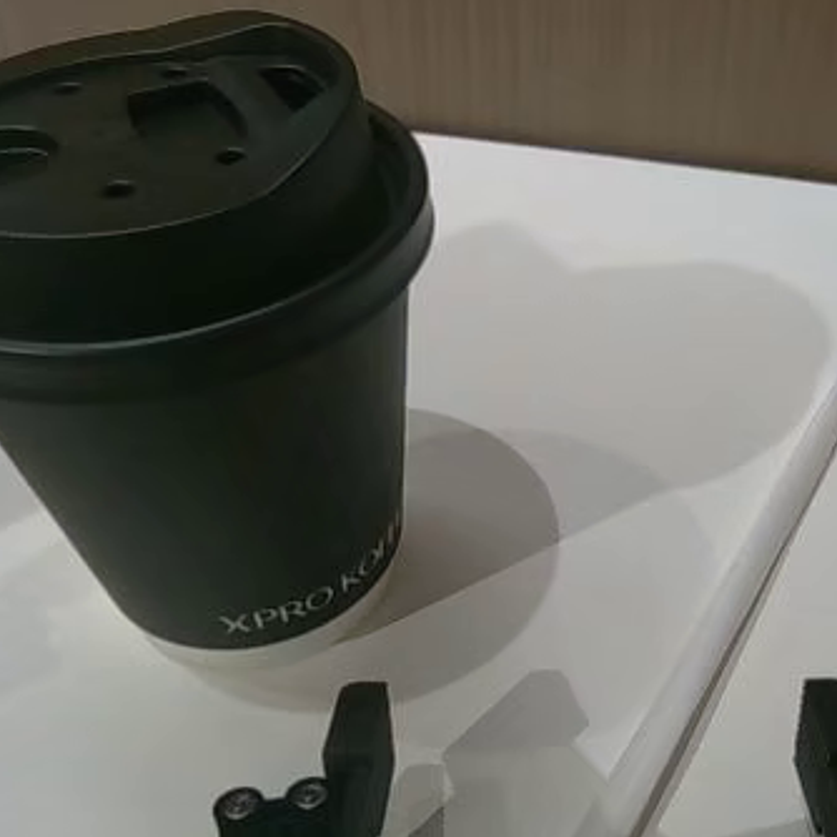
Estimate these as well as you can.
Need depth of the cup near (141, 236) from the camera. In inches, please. Somewhere near 5.2 in.
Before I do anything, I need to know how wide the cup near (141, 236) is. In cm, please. About 11.0 cm.
